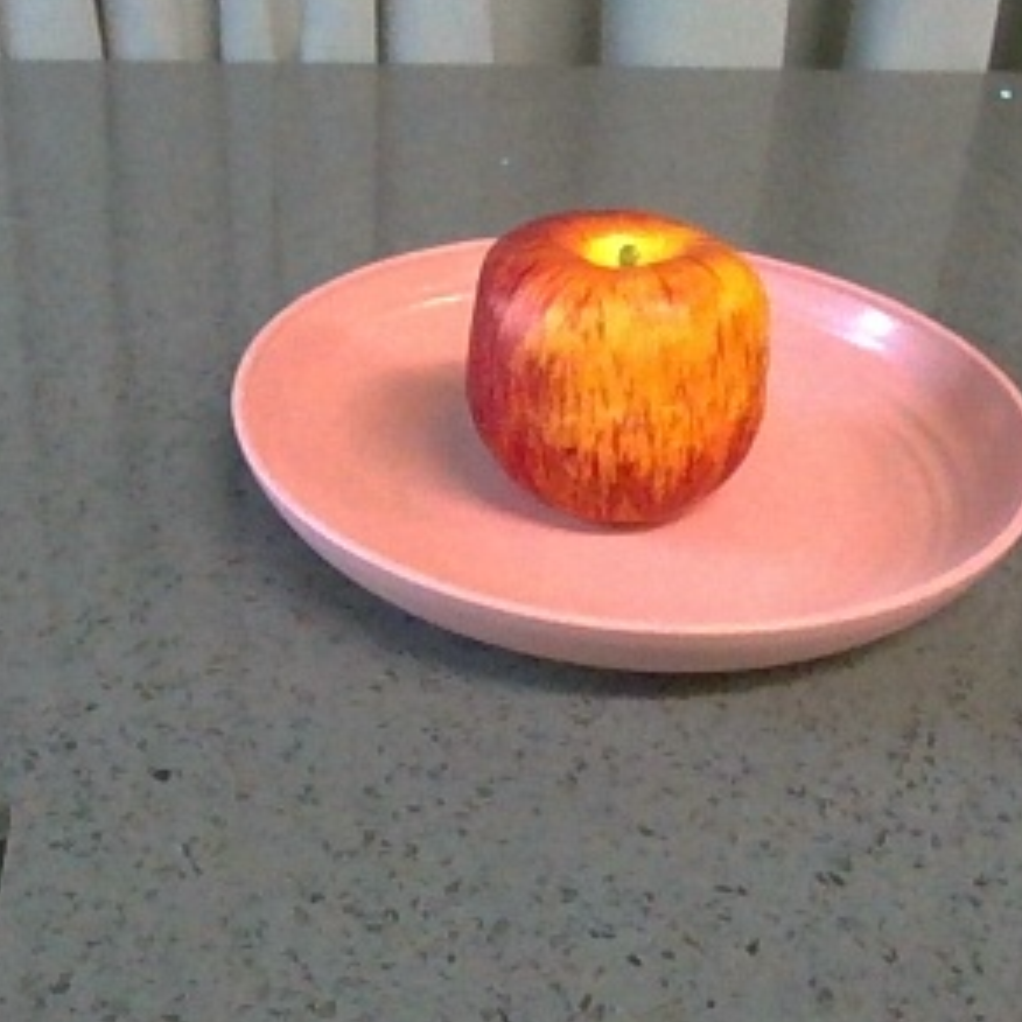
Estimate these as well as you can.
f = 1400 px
### How far away does the apple sit from the point where this was shot, in millimeters? Just the number.
298

### How far away does the plate sit from the point where this was shot, in millimeters? Just the number.
347

### Width across the apple, please. Use millimeters. Just the number.
66

### What is the Euclidean distance between the apple located at 614,376 and the plate located at 887,488, in millimeters? Just the number.
93

